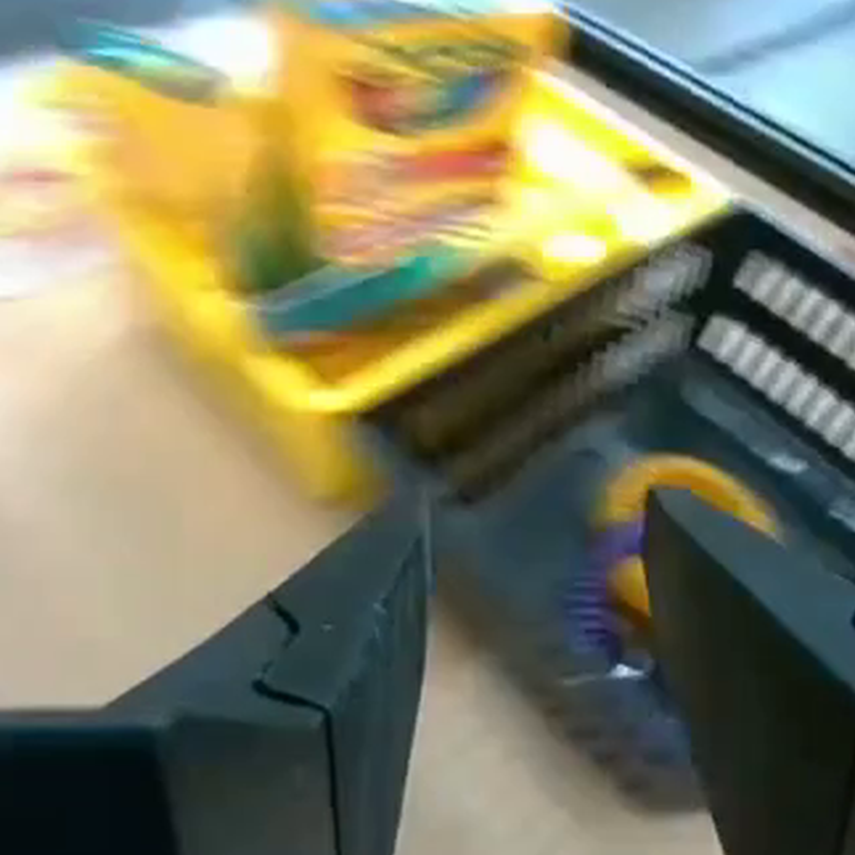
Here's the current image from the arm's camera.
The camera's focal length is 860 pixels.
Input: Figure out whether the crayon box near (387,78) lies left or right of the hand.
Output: Left.
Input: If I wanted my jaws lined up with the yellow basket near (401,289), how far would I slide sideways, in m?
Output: 0.028m left.
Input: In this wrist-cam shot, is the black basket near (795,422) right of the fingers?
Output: Yes.
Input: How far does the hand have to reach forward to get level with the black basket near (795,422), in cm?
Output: 15.2cm.
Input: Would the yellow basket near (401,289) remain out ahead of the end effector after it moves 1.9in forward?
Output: Yes.
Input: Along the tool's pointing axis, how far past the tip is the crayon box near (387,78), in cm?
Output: 12.6cm.
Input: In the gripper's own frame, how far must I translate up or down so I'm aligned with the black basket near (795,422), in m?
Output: 0.049m down.
